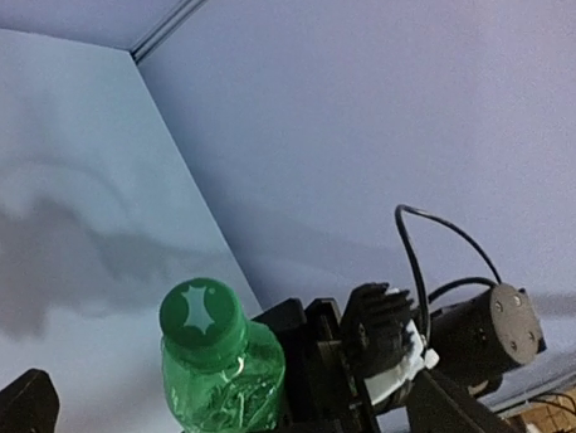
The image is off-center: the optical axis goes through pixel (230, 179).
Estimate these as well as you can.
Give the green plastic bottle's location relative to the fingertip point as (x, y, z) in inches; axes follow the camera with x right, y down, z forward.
(-0.1, 0.4, 2.1)

